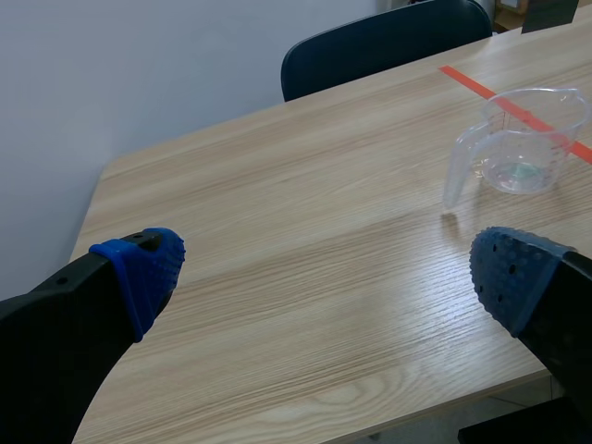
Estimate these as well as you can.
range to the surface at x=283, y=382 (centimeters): 31
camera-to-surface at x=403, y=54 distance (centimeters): 74
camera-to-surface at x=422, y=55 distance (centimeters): 74
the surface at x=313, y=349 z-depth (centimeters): 33
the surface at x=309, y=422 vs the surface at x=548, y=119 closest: surface at x=309, y=422
